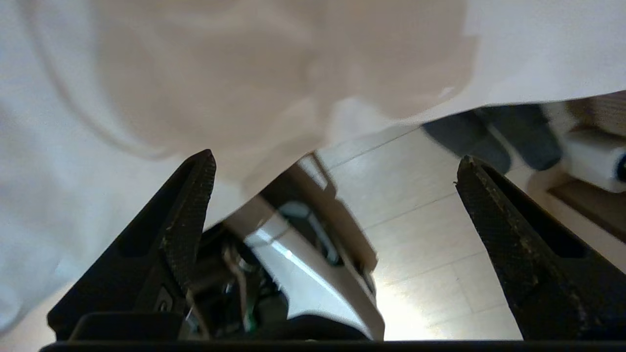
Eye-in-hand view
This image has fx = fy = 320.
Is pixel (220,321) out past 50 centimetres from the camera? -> Yes
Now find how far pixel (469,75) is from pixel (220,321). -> 72.4 centimetres
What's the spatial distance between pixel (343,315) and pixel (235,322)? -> 24.2 centimetres
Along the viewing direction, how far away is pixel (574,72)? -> 17.8 centimetres
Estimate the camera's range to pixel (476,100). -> 19.4 centimetres
